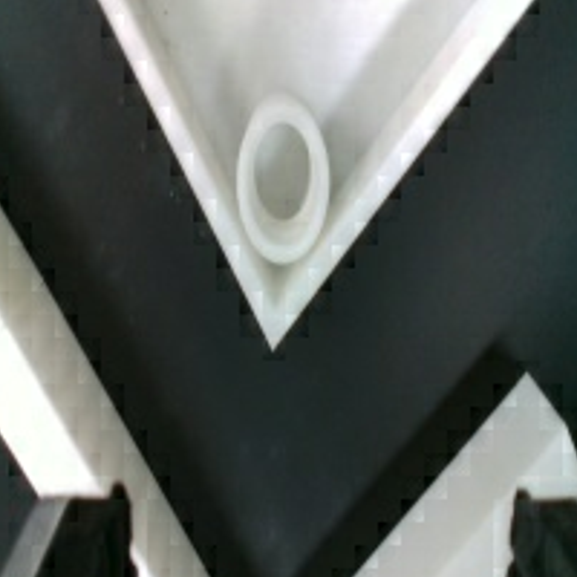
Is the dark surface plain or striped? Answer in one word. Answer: Plain
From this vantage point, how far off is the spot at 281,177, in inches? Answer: 7.4
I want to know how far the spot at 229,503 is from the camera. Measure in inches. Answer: 8.4
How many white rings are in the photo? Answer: There is one white ring.
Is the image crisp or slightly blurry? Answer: Slightly blurry and low resolution
